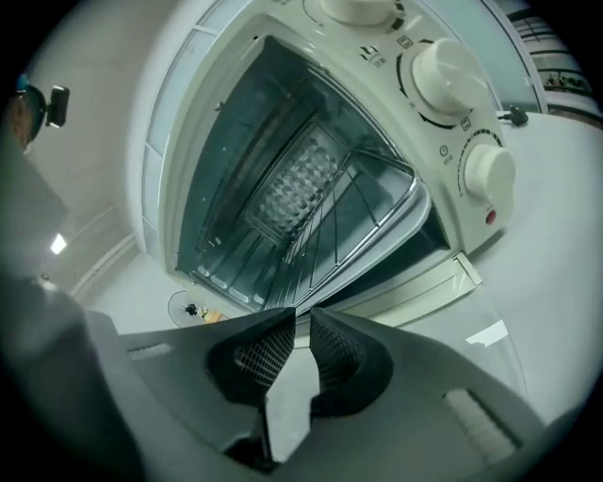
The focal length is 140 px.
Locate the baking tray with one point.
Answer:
(400,232)

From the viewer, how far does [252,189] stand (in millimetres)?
313

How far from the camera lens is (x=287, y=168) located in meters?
0.289

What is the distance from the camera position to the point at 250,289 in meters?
0.275

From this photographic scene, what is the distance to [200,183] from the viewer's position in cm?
11.7

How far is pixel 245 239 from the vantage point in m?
0.346

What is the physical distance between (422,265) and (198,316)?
3.023 metres

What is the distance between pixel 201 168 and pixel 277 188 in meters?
0.234

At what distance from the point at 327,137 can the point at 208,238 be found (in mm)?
309

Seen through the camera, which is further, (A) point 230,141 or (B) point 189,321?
(B) point 189,321

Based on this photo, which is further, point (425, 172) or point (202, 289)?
point (202, 289)

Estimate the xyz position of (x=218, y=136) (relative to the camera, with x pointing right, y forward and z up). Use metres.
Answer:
(-0.069, 0.090, 0.083)

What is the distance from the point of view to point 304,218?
372 mm

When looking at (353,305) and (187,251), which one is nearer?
(353,305)

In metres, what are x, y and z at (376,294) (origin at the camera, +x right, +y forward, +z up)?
(0.077, 0.135, -0.059)

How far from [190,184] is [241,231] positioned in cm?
25.5

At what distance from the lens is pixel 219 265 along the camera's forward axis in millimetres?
257

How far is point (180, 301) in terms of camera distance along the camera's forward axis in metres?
1.902
